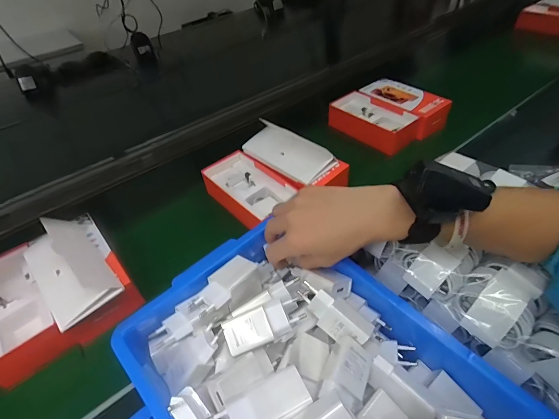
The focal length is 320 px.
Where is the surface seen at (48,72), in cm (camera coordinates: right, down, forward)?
(-72.2, -42.8, 101.3)

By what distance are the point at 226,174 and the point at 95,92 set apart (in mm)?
737

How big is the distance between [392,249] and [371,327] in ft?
0.325

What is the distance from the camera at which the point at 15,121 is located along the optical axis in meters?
0.976

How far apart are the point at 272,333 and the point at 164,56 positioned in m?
1.031

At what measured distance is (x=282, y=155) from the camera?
0.569 m

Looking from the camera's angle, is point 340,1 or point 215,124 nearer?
point 215,124

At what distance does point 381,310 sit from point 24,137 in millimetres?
1142

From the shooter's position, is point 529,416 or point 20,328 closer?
point 529,416

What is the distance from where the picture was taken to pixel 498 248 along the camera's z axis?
0.351 meters

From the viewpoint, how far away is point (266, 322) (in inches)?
12.60

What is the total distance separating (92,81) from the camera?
1.045 m

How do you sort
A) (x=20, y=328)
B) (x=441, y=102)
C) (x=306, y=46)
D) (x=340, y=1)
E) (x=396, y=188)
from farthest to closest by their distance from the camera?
(x=306, y=46) > (x=340, y=1) > (x=441, y=102) > (x=20, y=328) > (x=396, y=188)

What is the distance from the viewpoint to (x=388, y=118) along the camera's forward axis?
67.3 cm

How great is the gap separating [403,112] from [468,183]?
0.448m

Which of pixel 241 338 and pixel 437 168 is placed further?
pixel 241 338

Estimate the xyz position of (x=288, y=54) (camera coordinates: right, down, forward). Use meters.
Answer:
(0.042, -0.726, 1.505)

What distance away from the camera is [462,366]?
29.9cm

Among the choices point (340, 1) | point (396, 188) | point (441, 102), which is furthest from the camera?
point (340, 1)

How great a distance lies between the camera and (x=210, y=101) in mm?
1095

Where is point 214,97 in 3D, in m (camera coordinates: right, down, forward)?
(-0.219, -0.376, 1.085)

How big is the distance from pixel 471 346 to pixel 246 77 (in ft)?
3.072

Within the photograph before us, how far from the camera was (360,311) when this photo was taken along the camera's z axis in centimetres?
36.1
